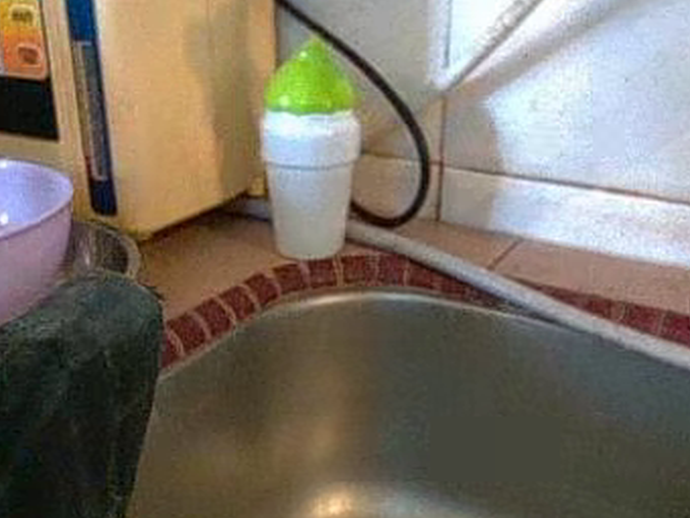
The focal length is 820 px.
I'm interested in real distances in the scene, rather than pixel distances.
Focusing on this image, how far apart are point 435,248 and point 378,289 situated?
0.038m

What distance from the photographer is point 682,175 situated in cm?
43.3

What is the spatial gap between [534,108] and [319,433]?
0.218 m

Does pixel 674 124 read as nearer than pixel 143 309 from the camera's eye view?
No

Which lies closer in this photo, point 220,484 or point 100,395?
point 100,395

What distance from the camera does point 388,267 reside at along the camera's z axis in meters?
0.447

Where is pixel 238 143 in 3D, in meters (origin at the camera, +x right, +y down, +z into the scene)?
(-0.062, -0.068, 0.481)

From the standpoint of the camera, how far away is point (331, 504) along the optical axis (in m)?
0.455

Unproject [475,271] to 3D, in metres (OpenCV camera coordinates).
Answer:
(0.068, 0.006, 0.421)

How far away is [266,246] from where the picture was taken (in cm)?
46.6

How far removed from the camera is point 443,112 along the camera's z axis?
0.489m

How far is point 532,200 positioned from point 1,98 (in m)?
0.299

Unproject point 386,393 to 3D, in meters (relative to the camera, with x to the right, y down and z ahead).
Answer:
(0.023, 0.072, 0.442)

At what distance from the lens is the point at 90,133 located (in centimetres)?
41.1

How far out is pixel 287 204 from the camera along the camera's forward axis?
43.7 centimetres

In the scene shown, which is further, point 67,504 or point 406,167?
point 406,167

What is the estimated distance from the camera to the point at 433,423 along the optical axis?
441mm

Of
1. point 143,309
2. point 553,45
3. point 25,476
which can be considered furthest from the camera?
point 553,45

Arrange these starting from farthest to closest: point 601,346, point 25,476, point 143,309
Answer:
point 601,346
point 143,309
point 25,476

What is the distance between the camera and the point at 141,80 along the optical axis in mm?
403

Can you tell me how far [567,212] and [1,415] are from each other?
1.424ft

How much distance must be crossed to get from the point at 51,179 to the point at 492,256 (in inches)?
9.17
